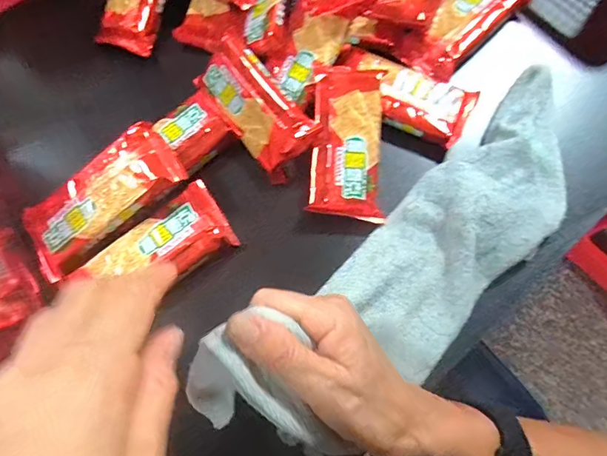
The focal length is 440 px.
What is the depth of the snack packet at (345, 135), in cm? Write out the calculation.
Edges: (356, 69), (345, 216)
Physical span ≈ 11.3 cm
Span in the image = √((356 - 345)² + (216 - 69)²) = 147 px
Depth = focal length × physical span / span in the image = 440 × 11.3 / 147 = 33.8 cm
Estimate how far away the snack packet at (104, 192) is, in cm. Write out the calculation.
Edges: (36, 251), (169, 146)
Physical span ≈ 12.4 cm
Span in the image = √((169 - 36)² + (251 - 146)²) = 169 px
Depth = focal length × physical span / span in the image = 440 × 12.4 / 169 = 32.3 cm
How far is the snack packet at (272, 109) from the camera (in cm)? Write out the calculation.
Edges: (211, 58), (299, 155)
Physical span ≈ 10.4 cm
Span in the image = √((299 - 211)² + (155 - 58)²) = 131 px
Depth = focal length × physical span / span in the image = 440 × 10.4 / 131 = 34.9 cm
